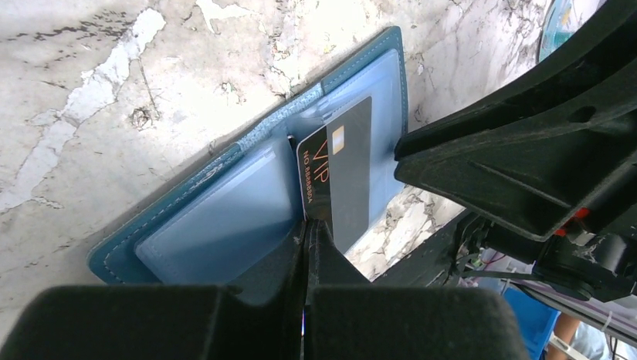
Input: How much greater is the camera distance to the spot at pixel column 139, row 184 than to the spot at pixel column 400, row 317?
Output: 72 mm
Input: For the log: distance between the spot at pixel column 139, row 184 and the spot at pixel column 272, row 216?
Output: 53 mm
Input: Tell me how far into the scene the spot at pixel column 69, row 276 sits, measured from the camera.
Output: 98 mm
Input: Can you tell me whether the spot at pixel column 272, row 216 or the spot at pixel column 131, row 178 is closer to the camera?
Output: the spot at pixel column 131, row 178
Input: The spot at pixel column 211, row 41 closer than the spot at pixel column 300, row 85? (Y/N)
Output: Y
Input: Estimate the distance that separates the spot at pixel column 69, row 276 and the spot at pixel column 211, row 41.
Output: 82 mm
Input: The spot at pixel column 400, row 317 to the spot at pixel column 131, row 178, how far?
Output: 96 mm
